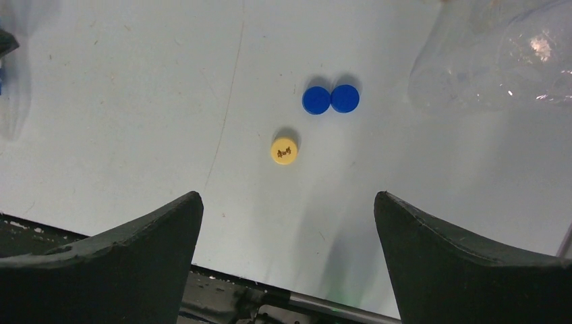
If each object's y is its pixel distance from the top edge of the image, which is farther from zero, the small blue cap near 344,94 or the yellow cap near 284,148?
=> the yellow cap
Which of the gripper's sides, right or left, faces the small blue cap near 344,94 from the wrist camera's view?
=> right
